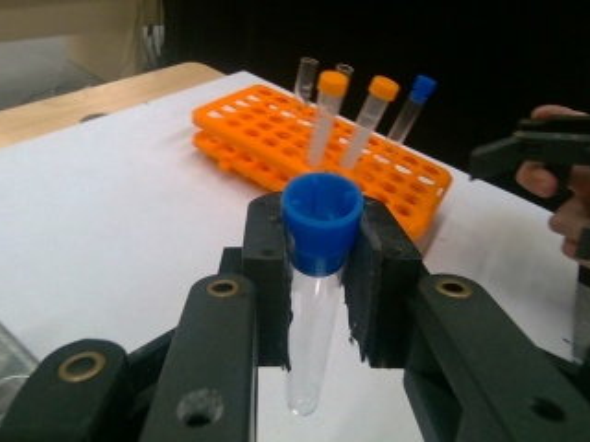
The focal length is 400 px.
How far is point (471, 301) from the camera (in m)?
0.069
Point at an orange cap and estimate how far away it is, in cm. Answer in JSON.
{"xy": [382, 87], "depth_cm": 31.2}
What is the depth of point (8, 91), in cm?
170.8
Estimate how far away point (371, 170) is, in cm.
37.2
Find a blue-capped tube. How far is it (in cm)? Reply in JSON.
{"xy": [323, 203], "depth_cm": 10.2}
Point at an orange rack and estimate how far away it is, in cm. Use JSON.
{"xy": [255, 122], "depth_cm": 39.8}
